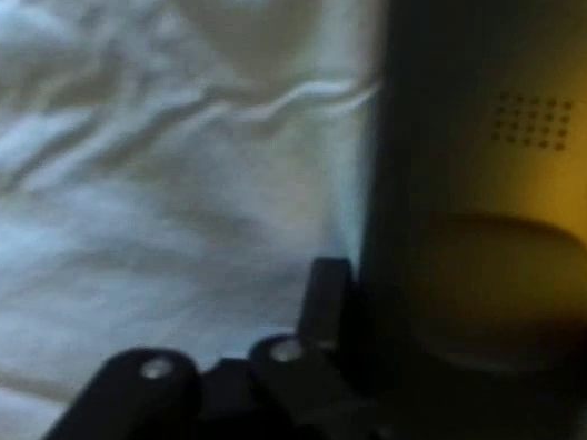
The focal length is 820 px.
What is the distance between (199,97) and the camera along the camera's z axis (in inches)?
5.79

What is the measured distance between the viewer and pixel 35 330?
0.512 feet

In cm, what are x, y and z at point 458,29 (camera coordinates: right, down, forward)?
(2.6, -3.0, 12.6)

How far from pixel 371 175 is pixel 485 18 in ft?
0.105

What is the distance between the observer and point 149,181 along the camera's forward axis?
0.151 meters

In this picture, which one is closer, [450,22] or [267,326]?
[450,22]

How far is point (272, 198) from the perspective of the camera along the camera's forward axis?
151mm

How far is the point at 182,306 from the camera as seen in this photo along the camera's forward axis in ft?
0.511

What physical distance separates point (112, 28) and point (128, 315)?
0.053 metres

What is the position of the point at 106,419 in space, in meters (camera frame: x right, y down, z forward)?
(-0.024, 0.026, 0.107)

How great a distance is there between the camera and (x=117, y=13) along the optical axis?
0.143 metres

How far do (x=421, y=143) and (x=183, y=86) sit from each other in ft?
0.145

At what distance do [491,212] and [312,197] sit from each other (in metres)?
0.034

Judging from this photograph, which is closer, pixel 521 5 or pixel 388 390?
pixel 521 5

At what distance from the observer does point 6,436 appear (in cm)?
16.1

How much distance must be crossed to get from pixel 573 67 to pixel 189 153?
0.068 metres

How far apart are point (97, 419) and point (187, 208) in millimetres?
54

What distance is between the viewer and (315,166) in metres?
0.149

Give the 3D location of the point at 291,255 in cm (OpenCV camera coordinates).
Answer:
(0.0, 0.7, 15.3)

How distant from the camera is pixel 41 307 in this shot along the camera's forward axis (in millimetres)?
155

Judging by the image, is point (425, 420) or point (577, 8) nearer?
point (577, 8)
